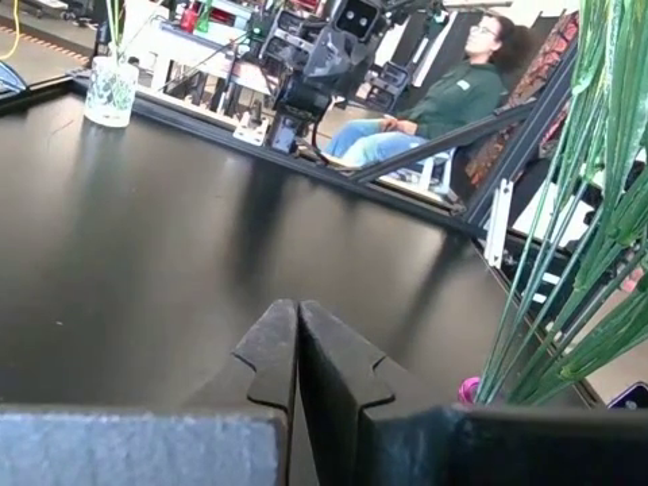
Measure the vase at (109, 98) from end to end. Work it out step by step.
Real span ≈ 9.2 cm
Edge pixels: (105, 124), (117, 59)
Span in the image = √((117 - 105)² + (124 - 59)²) = 66 px
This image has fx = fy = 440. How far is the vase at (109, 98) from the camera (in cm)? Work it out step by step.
Distance = focal length × real span / span in the image = 440 × 9.2 / 66 = 61.3 cm
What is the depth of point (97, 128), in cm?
61.6
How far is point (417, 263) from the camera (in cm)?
57.6
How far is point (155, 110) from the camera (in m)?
0.737
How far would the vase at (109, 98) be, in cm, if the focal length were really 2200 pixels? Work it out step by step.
Distance = focal length × real span / span in the image = 2200 × 9.2 / 66 = 306.7 cm
